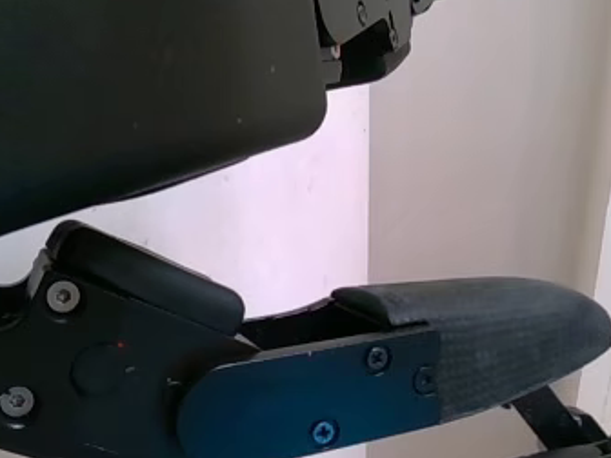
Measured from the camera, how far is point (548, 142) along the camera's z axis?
608 millimetres

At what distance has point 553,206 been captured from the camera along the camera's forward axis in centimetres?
62.5

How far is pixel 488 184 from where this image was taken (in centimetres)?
63.8

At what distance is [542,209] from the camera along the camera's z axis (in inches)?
24.76
